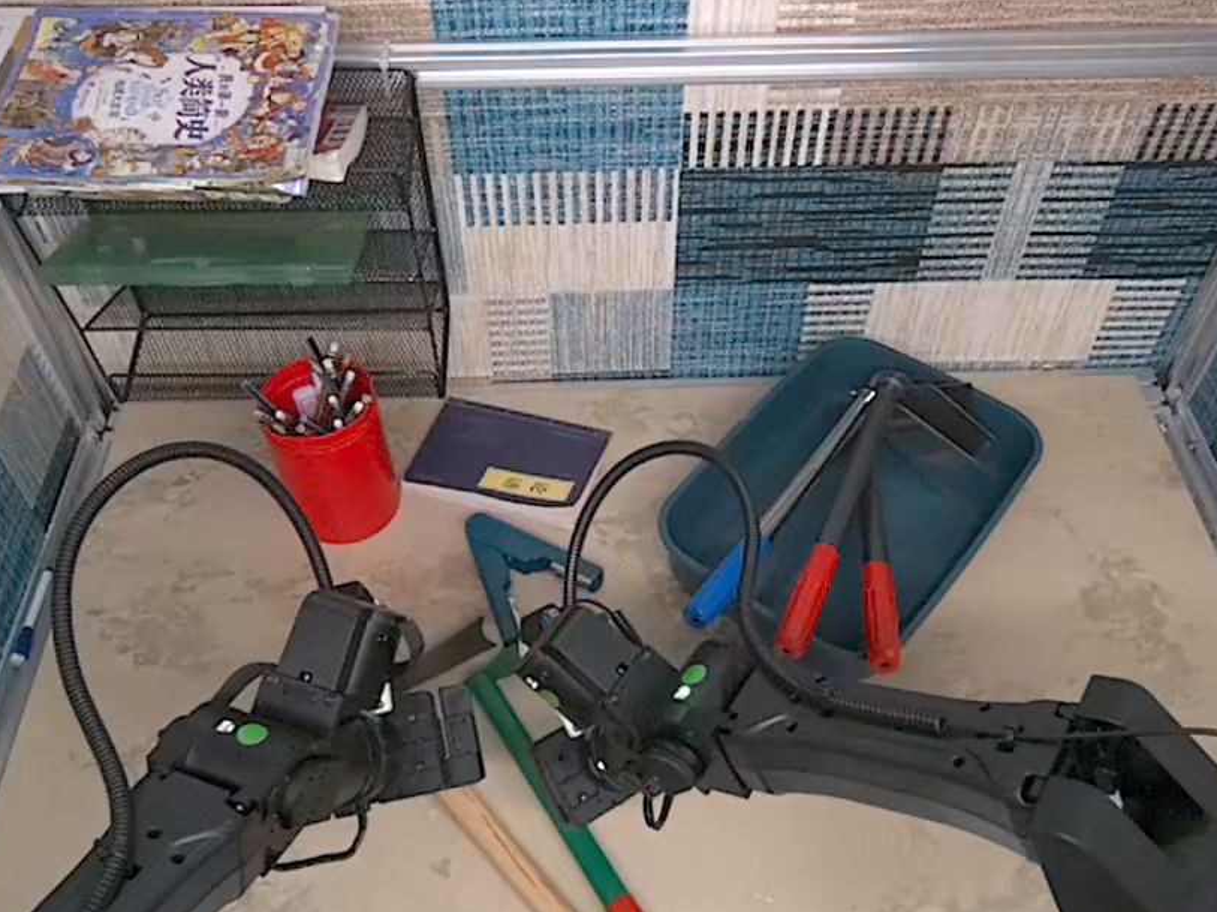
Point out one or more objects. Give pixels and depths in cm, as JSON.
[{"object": "dark blue notebook", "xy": [484, 461], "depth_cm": 115.8}, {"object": "green tray on shelf", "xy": [342, 240], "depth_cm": 103.7}, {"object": "black wire mesh shelf", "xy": [398, 279], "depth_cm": 97.7}]
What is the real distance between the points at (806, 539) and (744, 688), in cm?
38.2
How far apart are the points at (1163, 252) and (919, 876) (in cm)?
68.9
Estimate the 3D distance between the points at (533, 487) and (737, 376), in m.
0.295
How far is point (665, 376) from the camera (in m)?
1.267
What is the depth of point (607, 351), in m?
1.247
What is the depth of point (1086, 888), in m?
0.483
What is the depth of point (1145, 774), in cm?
53.6
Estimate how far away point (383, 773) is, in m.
0.714
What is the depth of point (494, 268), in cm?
116.2
